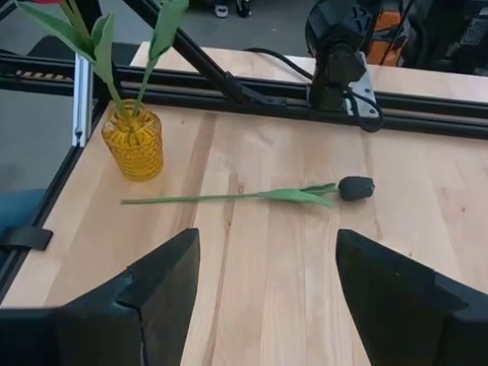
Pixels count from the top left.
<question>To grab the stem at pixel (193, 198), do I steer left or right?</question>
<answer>left</answer>
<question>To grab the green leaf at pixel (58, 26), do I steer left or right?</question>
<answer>left</answer>
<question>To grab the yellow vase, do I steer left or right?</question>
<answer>left</answer>
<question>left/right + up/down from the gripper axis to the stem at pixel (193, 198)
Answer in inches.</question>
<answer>left by 2.9 and down by 4.6</answer>
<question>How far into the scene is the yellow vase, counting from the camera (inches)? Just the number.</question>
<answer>15.8</answer>
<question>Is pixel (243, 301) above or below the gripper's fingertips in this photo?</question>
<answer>below</answer>
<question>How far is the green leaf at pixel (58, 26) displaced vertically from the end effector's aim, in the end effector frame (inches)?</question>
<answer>up by 3.1</answer>
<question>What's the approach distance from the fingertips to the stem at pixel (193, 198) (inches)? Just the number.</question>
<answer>12.2</answer>
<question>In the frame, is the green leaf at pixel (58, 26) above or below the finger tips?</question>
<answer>above</answer>
